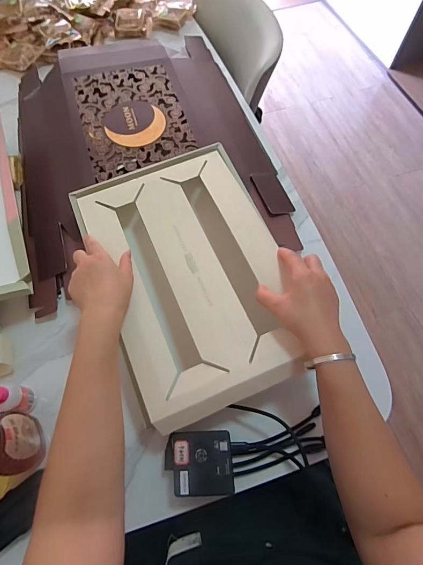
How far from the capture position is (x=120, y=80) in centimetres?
73.9

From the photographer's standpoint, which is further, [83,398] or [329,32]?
[329,32]

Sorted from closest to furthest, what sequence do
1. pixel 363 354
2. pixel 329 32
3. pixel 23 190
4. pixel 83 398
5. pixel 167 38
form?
pixel 83 398
pixel 363 354
pixel 23 190
pixel 167 38
pixel 329 32

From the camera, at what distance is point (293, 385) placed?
527 millimetres

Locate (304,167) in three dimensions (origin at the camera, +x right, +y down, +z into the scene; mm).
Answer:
(432, -547, 1619)

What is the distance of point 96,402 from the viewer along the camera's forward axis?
37.1 centimetres

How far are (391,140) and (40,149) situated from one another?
1.635m

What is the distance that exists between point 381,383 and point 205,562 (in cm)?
34.1

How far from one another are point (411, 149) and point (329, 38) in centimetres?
87.8

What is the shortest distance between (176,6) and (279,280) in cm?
91.2

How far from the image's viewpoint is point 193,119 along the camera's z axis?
0.713m

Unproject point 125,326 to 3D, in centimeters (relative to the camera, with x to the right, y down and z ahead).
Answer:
(-12.3, 6.2, 47.5)

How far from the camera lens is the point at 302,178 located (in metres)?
1.578

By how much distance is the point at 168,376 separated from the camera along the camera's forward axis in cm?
45.8

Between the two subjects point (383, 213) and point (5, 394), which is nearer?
point (5, 394)

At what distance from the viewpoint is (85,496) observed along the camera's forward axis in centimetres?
32.3

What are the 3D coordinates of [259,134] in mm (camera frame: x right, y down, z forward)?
(103, -323, 739)

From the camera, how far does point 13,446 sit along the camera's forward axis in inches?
16.27

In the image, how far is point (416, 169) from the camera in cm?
162.0

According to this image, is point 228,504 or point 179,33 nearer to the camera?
point 228,504

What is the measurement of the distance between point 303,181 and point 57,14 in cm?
112.9

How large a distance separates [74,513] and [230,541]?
22.8 cm

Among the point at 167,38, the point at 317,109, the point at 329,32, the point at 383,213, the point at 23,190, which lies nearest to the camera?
the point at 23,190
